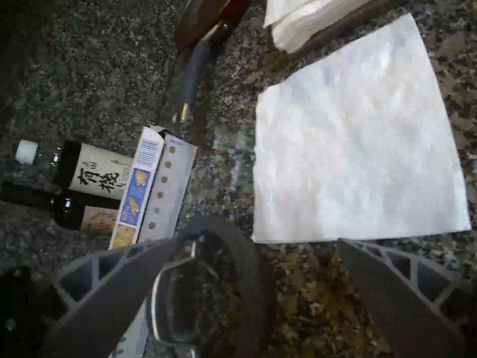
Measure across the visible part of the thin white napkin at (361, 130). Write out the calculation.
Physical size: about 16.7 cm
Opposite edges: (255, 144), (449, 120)
Size in pixels = sqrt((449 - 255)^2 + (144 - 120)^2) = 195 px
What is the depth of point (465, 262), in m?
0.119
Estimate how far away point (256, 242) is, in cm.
22.7
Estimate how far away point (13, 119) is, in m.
0.325
